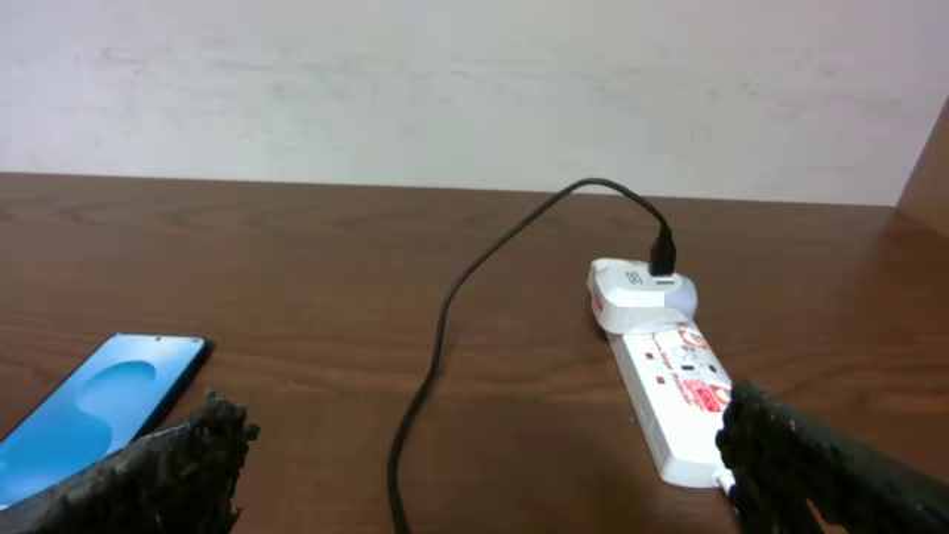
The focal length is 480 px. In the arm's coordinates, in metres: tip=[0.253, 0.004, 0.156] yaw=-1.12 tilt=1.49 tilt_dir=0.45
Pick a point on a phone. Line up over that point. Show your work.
Phone: pixel (110, 402)
Going straight down, the gripper lands: below the picture
Error right in the picture ~ -0.218 m
Error up in the picture ~ 0.146 m
Picture right, in the arm's axes = (cos(yaw), sin(yaw)) = (cos(-1.12), sin(-1.12)) = (0.436, -0.900)
Picture up, in the arm's axes = (-sin(yaw), cos(yaw)) = (0.900, 0.436)
Move = error right * picture right + error up * picture up = -0.218 * (0.436, -0.900) + 0.146 * (0.900, 0.436) = (0.036, 0.260) m
New position = tip + move = (0.253, 0.004) + (0.036, 0.260) = (0.289, 0.264) m
Length of the move = sqrt(0.036**2 + 0.260**2) = 0.262 m
Lined up before moving (within 0.02 m)? 0.262 >= 0.02, so no
